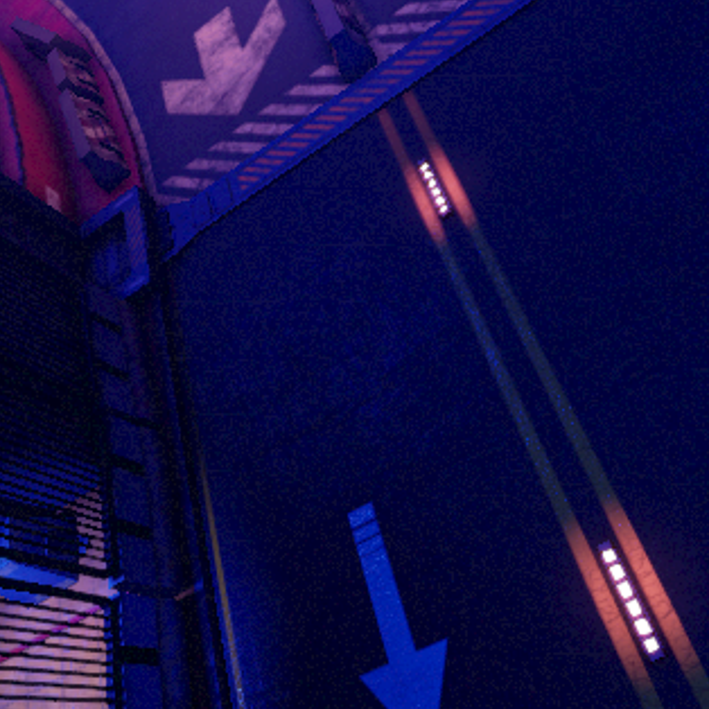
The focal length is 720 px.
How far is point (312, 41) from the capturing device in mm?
13651

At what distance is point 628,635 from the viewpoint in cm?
672

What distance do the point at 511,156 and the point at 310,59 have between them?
5159 mm

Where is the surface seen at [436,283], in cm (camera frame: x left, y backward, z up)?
(-113, -979, 92)

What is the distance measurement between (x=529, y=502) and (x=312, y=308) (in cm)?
454

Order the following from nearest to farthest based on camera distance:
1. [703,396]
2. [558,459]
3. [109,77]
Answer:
[703,396]
[558,459]
[109,77]

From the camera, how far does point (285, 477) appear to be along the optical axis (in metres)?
9.71

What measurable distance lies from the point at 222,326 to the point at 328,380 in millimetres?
2489

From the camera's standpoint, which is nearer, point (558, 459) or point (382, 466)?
point (558, 459)

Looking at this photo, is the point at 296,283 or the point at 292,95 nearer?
the point at 296,283

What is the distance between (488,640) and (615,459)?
2.34 meters

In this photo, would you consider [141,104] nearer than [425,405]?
No

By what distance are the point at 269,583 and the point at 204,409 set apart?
121 inches

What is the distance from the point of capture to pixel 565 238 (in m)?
9.05

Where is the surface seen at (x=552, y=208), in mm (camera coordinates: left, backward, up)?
(-2562, -9341, 1836)

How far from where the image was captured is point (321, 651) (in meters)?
8.33

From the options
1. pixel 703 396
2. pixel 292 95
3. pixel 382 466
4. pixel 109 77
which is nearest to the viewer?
pixel 703 396

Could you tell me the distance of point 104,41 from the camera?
1804 centimetres

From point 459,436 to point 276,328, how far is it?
12.0 feet

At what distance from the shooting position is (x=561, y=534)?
748 cm

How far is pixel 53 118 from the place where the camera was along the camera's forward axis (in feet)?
57.2

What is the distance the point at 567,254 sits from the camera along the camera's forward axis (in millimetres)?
8929

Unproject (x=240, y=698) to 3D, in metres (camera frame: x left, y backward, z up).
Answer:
(1.38, -8.61, -4.23)
